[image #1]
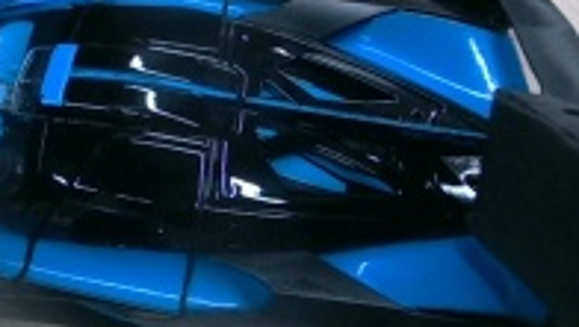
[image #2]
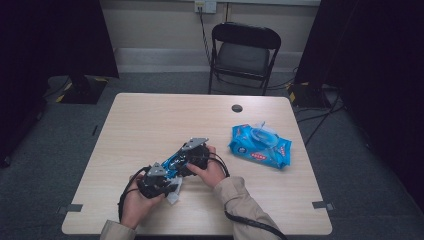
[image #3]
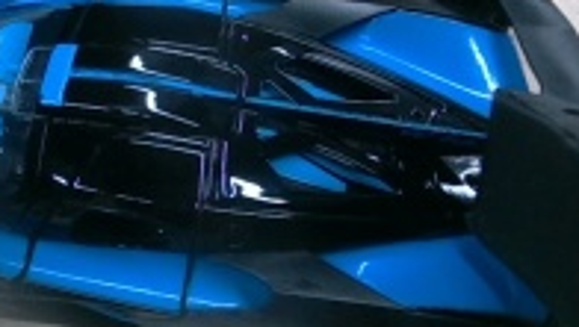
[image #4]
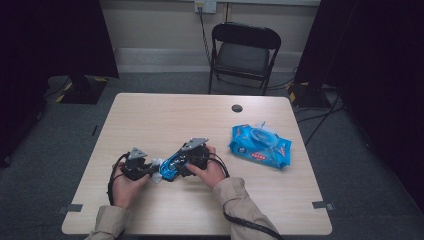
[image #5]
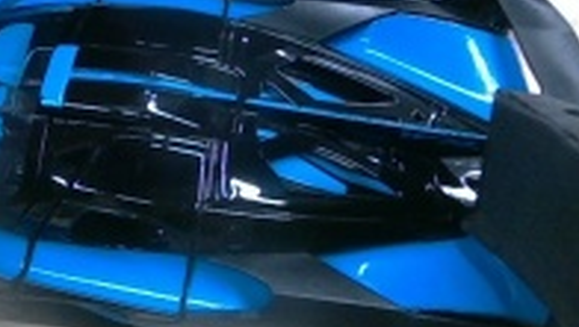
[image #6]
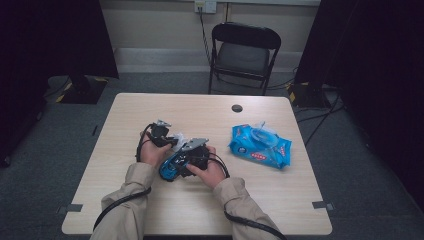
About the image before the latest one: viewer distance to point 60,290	4 inches.
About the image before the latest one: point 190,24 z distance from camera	4 inches.
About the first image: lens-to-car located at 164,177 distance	4 inches.
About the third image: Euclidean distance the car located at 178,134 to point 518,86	2 inches.
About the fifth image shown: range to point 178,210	4 inches.
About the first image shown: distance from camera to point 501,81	5 inches.
